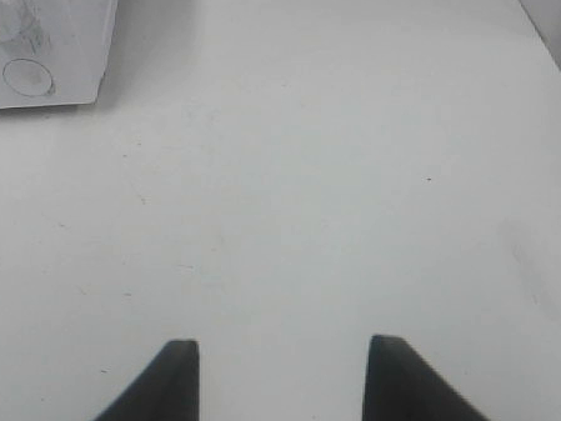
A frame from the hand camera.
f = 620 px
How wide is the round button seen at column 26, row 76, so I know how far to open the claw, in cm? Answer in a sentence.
The estimated width of the round button seen at column 26, row 76 is 3.5cm.
